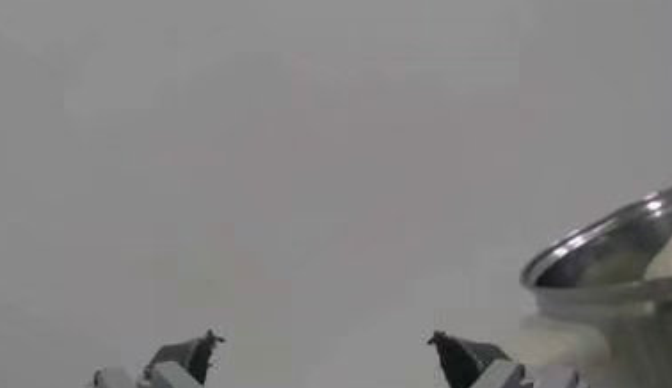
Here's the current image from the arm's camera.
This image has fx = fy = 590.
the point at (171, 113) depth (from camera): 65.3 cm
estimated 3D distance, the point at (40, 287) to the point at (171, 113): 24.9 cm
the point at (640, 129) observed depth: 68.4 cm
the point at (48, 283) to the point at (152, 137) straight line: 20.4 cm
